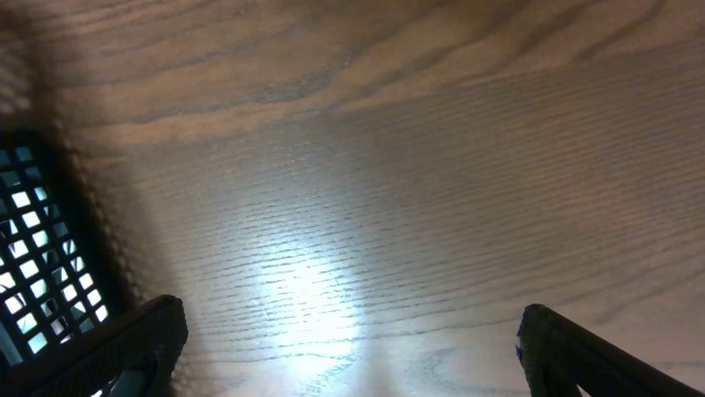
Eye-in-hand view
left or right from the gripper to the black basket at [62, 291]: left
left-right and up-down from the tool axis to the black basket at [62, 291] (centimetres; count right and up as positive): [-17.8, -7.3]
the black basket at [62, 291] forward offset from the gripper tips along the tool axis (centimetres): 10.1
